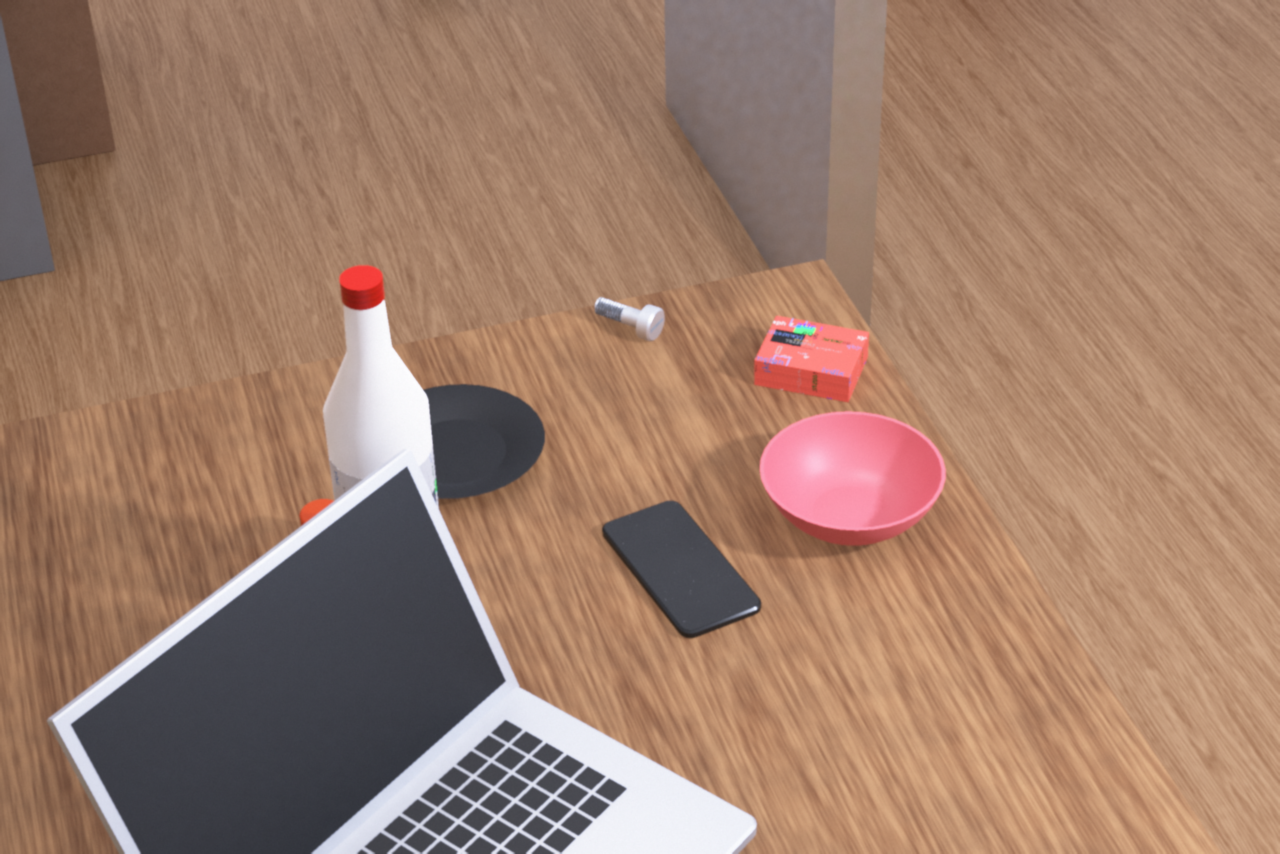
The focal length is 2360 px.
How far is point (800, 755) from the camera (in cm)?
168.4
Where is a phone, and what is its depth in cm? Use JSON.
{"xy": [681, 569], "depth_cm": 182.8}
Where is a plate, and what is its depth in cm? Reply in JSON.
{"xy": [480, 438], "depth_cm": 196.5}
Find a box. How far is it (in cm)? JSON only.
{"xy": [811, 358], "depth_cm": 200.3}
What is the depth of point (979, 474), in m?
3.056
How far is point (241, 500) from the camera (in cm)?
191.5
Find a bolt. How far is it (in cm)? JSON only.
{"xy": [633, 317], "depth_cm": 206.7}
